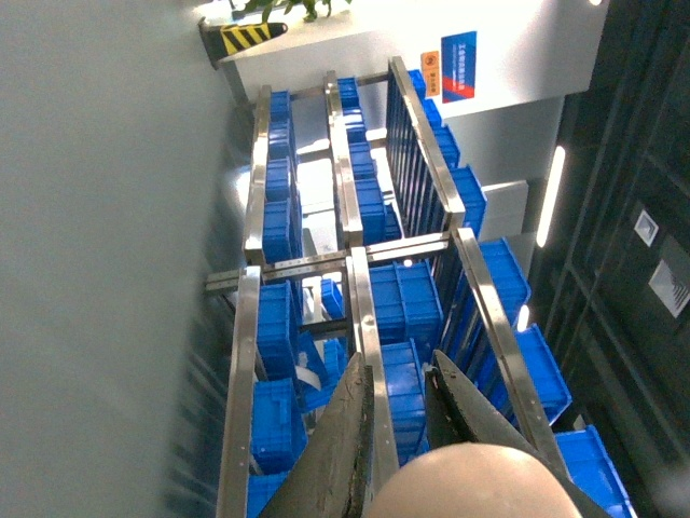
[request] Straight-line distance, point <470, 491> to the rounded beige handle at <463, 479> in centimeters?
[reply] 0.3 cm
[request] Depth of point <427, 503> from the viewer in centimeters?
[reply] 6.3 cm
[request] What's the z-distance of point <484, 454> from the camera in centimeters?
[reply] 6.6 cm
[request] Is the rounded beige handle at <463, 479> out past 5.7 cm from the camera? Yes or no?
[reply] yes
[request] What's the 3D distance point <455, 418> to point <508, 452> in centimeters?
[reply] 1.3 cm
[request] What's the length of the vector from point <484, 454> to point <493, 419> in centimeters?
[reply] 0.9 cm
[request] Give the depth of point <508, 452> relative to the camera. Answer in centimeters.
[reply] 6.6 cm
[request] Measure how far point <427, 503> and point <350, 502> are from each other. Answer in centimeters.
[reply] 1.2 cm
